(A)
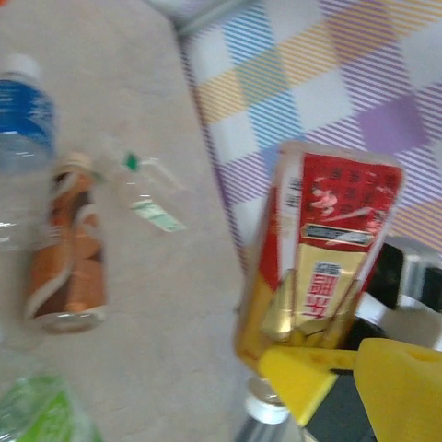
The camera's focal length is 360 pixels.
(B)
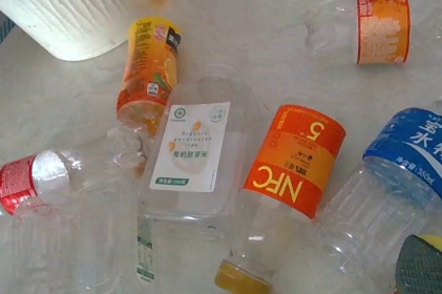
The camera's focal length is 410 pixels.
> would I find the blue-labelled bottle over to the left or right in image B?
right
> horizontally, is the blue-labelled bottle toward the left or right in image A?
left
